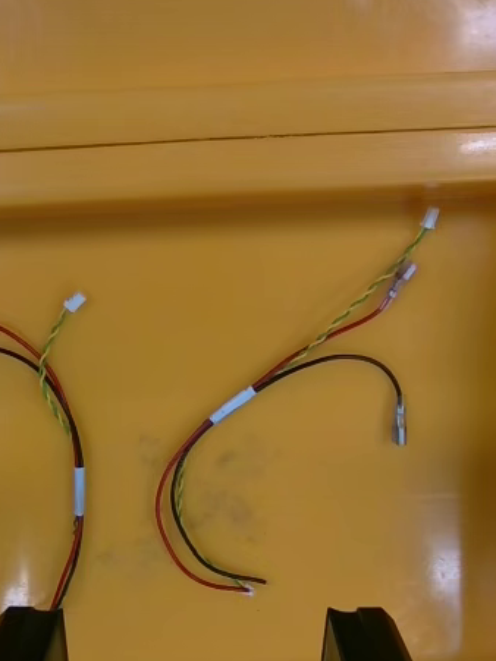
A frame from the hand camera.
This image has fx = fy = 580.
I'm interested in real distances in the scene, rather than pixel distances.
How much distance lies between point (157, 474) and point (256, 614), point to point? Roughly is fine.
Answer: 3 in
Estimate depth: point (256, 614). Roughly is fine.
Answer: 11 in
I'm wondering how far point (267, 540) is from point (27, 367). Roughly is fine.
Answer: 5 in
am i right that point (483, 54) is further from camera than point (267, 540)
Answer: no
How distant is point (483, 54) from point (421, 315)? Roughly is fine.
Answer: 4 in
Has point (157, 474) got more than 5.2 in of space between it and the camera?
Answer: yes
